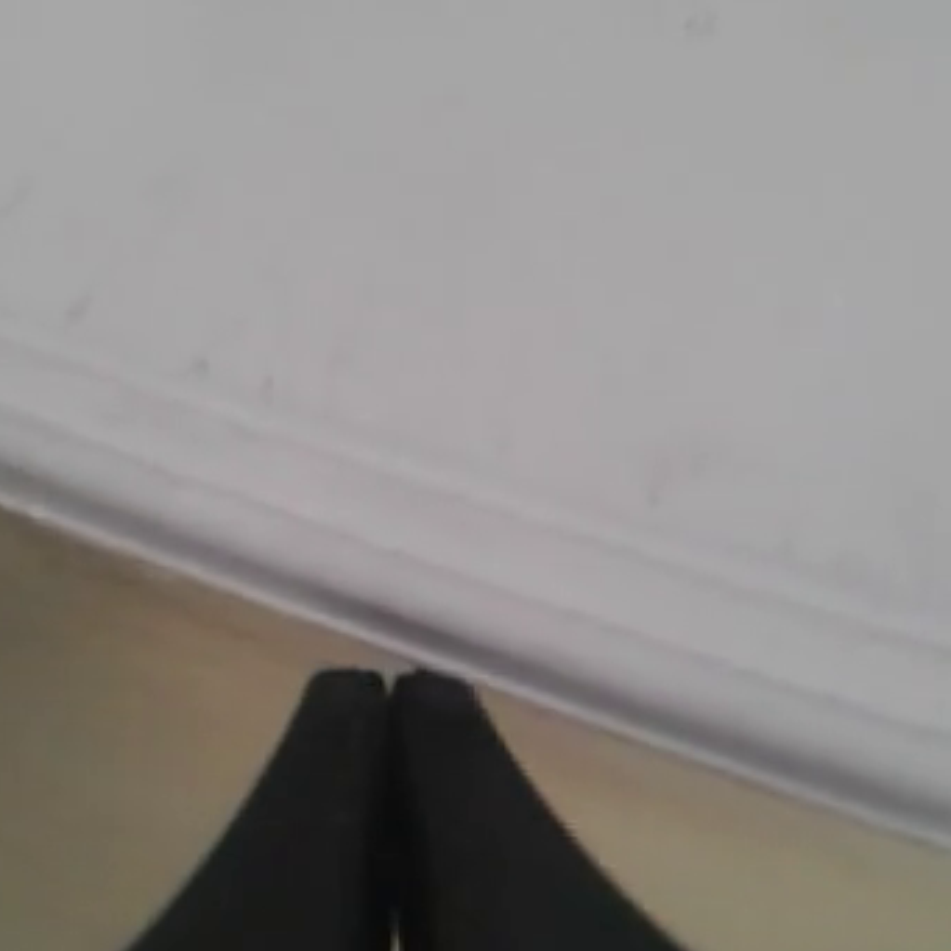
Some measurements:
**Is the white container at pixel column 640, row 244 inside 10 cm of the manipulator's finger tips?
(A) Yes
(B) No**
A

